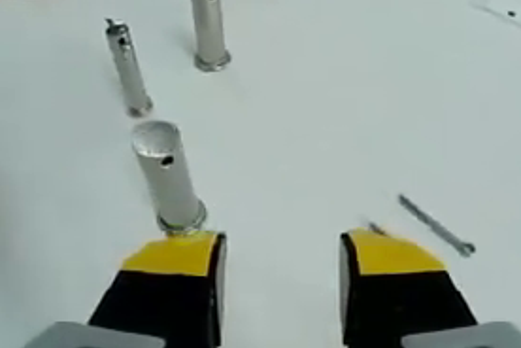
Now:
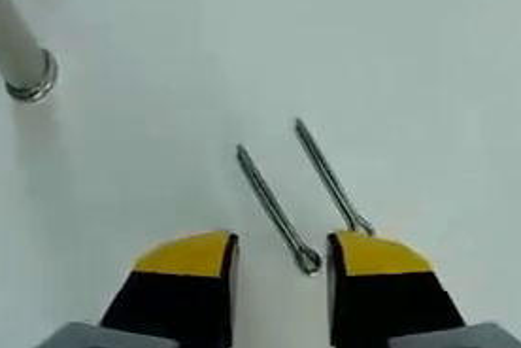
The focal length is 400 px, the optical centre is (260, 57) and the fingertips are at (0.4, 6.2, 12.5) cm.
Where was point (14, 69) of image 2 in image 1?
[177, 212]
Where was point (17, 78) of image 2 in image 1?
[179, 219]
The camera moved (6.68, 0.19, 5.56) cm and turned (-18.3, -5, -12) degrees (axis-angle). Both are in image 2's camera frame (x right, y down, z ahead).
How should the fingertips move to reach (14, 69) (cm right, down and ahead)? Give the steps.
Match in image 1: (177, 212)
Lens distortion: too large to triangulate
Estimated depth ≈ 13.4 cm
Right of the camera ≈ -9.5 cm
Down from the camera ≈ 0.4 cm
From the fingertips = (right, down, depth) − fingertips = (-9.5, 0.4, 13.4) − (0.4, 6.2, 12.5) = (-9.9, -5.8, 0.9) cm
Would closing now pinch that exact spot? no
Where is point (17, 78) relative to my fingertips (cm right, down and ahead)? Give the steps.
Match in image 1: (179, 219)
Lens distortion: too large to triangulate
Estimated depth ≈ 13.9 cm
Right of the camera ≈ -9.7 cm
Down from the camera ≈ 0.8 cm
From the fingertips = (right, down, depth) − fingertips = (-9.7, 0.8, 13.9) − (0.4, 6.2, 12.5) = (-10.1, -5.4, 1.4) cm
Would closing now pinch that exact spot? no
